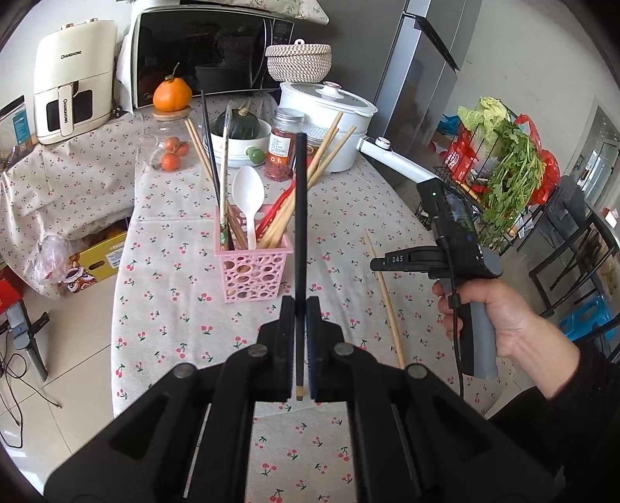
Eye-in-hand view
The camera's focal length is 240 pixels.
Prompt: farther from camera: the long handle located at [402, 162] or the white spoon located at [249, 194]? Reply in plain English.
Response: In this photo, of the long handle located at [402, 162] and the white spoon located at [249, 194], the more distant one is the long handle.

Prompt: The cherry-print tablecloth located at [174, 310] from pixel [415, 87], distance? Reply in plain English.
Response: Going straight from the cherry-print tablecloth located at [174, 310] to pixel [415, 87] covers 888 millimeters.

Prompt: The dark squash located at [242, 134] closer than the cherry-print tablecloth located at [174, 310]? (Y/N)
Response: N

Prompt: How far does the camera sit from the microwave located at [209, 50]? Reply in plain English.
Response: Looking through the camera, the microwave located at [209, 50] is about 407 millimeters away.

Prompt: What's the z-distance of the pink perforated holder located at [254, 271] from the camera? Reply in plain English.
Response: The photo places the pink perforated holder located at [254, 271] at a depth of 248 millimeters.

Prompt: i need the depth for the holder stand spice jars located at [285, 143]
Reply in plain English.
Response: The camera is separated from the holder stand spice jars located at [285, 143] by 422 millimeters.

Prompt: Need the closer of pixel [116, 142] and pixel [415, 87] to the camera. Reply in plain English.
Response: Looking at pixel [116, 142] and pixel [415, 87], what sits nearer the lens is pixel [116, 142].

